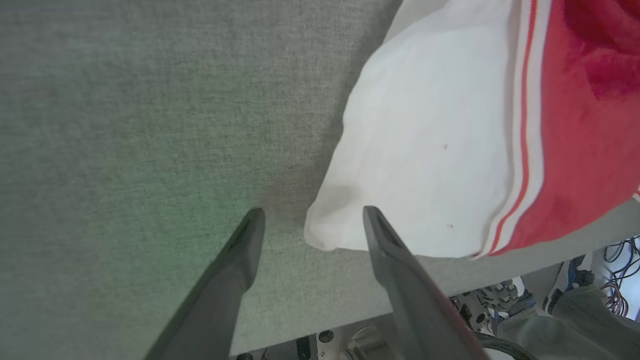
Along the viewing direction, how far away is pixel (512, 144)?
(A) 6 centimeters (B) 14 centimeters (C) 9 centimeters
B
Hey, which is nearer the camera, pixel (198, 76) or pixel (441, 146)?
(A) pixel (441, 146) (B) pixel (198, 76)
B
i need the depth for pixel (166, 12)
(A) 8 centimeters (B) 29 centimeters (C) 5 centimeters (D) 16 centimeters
A
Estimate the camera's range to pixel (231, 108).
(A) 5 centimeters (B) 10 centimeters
B
